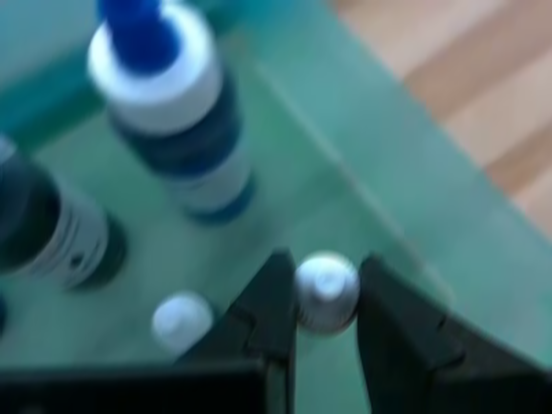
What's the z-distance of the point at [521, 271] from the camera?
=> around 18 centimetres
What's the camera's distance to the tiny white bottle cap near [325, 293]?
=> around 9 centimetres
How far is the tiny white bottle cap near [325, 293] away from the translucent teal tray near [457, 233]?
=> around 11 centimetres
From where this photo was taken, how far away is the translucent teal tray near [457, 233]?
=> around 18 centimetres
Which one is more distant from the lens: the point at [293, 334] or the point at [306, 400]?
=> the point at [306, 400]
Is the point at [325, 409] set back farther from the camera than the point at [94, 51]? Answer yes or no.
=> yes
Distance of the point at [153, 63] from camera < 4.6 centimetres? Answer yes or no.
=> no
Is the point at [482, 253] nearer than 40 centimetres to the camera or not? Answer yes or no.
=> yes
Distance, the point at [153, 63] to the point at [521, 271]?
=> around 16 centimetres
